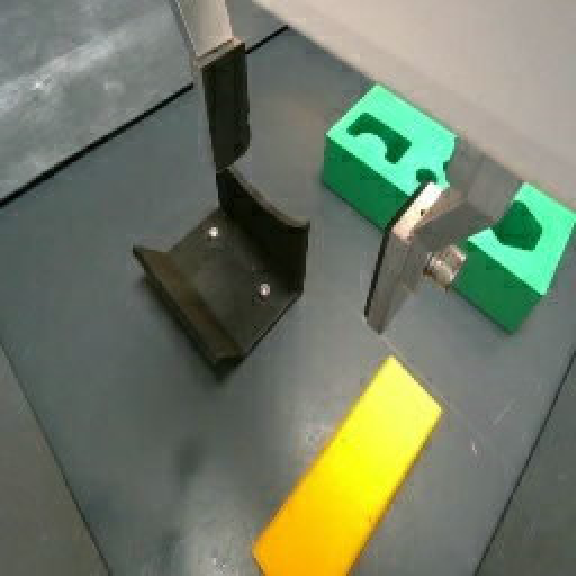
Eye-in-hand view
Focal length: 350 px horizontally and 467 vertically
Is the green board at pixel (x=388, y=187) or is point (x=401, y=516) the farther one from the camera? Return JSON. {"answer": "green board at pixel (x=388, y=187)"}
Next, the distance between the fixture at pixel (x=226, y=275) and the green board at pixel (x=388, y=187). (Unit: mm) Return JSON. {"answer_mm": 174}
is the fixture at pixel (x=226, y=275) further away than 750 millimetres from cam
Return JSON. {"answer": false}
what is distance of point (x=109, y=439) to the camera
(Unit: mm) Return JSON. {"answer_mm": 280}
How far is point (x=156, y=437) from where the picture was taken? (Unit: mm) Return JSON. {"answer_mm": 281}
For point (x=79, y=142) and point (x=496, y=271), whose distance to the camera is larger? Return JSON. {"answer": "point (x=79, y=142)"}
Can you tell if point (x=550, y=397) is closer to the camera than point (x=334, y=453)? Return JSON. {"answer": false}
Measure how far point (x=496, y=271) and point (x=334, y=453) are from each other. (Unit: mm) Return JSON. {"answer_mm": 193}
